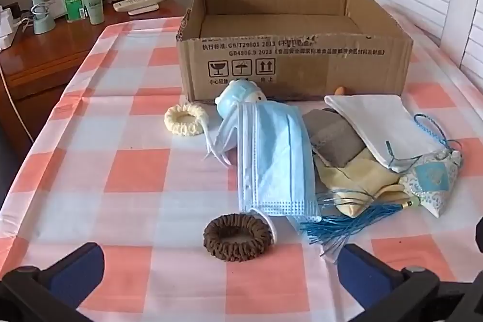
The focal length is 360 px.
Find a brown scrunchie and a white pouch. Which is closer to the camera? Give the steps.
Brown scrunchie: pixel (238, 238), depth: about 25.7 cm
White pouch: pixel (375, 125), depth: about 32.9 cm
Comparison: 25.7 < 32.9
Closer to the camera: brown scrunchie
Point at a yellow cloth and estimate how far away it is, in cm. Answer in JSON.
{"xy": [351, 185], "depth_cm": 26.3}
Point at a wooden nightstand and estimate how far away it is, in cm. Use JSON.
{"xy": [53, 50], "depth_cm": 67.2}
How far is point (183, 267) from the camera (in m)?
0.248
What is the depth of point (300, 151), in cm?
25.8
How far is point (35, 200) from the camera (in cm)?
29.7
